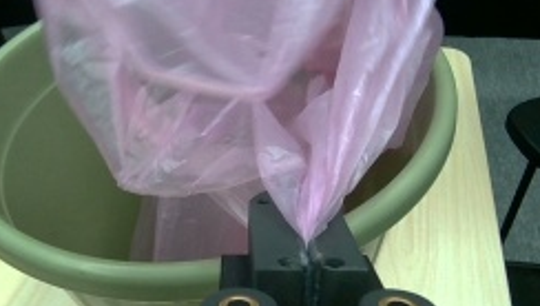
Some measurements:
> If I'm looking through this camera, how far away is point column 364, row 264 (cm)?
Roughly 8.2 cm.
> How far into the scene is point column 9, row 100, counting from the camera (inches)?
Roughly 9.3 in.
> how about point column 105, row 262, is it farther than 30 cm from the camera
No.
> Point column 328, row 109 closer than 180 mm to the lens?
Yes.
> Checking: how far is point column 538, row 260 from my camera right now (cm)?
Roughly 114.1 cm.
